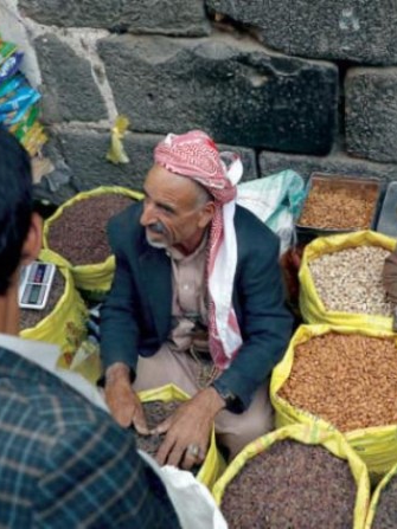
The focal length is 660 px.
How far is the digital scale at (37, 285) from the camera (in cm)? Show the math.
Edges: (41, 261), (30, 309)
Physical size ≈ 24.2 cm
Size in the image = √((41 - 30)² + (309 - 261)²) = 49 px
Depth = focal length × physical size / size in the image = 660 × 24.2 / 49 = 326.0 cm
